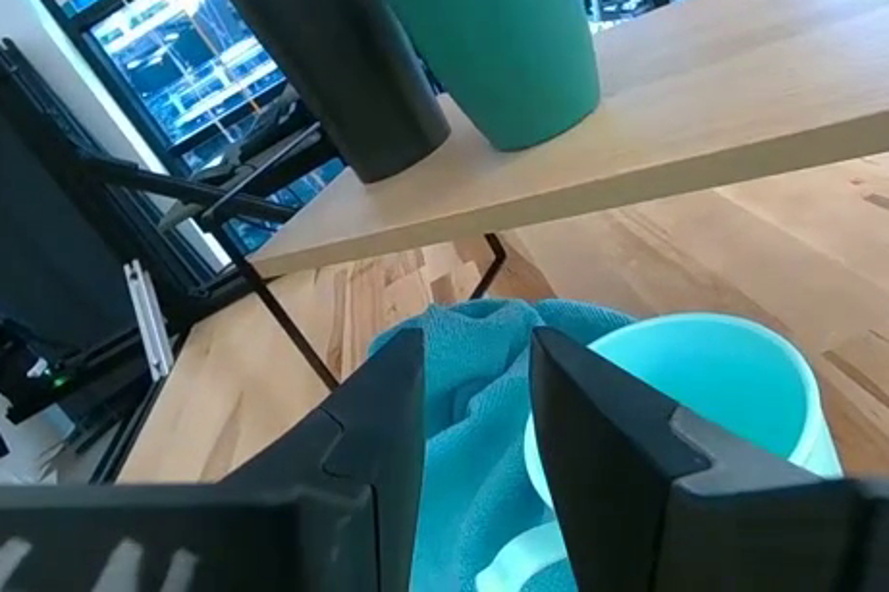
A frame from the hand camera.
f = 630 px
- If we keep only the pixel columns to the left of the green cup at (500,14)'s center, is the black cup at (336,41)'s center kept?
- Yes
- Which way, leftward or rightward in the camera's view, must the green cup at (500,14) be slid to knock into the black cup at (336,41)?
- Leftward
